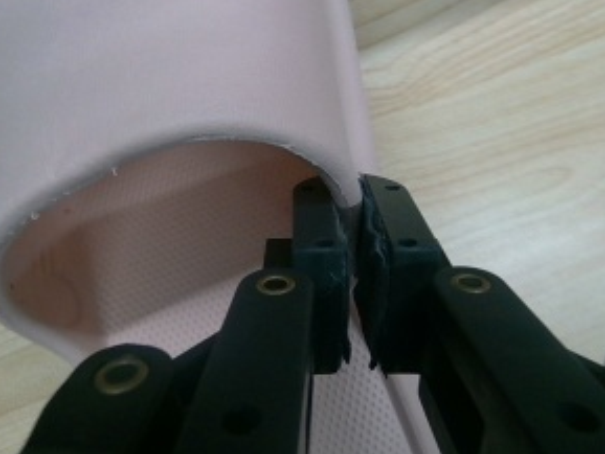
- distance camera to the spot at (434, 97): 18.2 centimetres.
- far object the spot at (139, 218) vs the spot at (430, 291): The spot at (139, 218).
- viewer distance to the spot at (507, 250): 18.5 centimetres.
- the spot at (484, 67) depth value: 18.4 centimetres.
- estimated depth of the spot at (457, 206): 18.3 centimetres.
